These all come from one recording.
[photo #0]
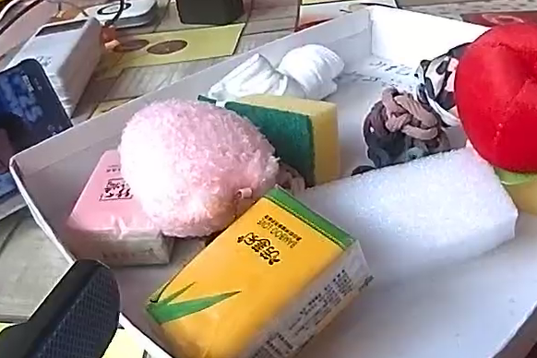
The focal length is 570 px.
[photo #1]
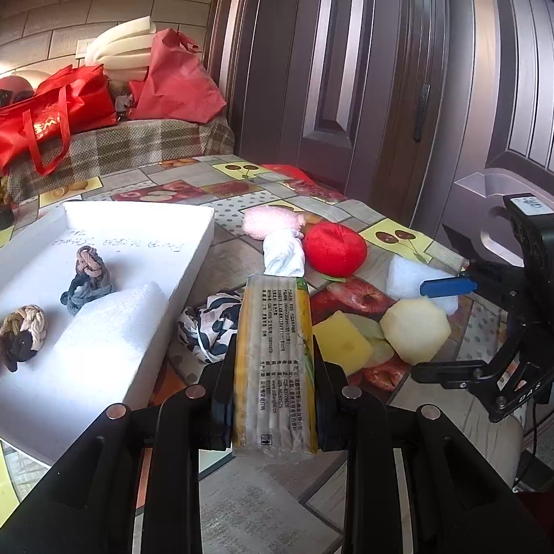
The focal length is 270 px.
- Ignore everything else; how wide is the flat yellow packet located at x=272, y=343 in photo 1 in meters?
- 0.026 metres.
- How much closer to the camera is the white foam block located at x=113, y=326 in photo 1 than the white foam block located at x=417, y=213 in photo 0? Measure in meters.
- 0.105 metres.
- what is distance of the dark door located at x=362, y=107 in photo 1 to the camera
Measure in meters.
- 0.626 metres.
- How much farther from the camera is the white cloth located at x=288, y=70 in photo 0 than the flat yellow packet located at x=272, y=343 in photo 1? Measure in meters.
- 0.276 metres.
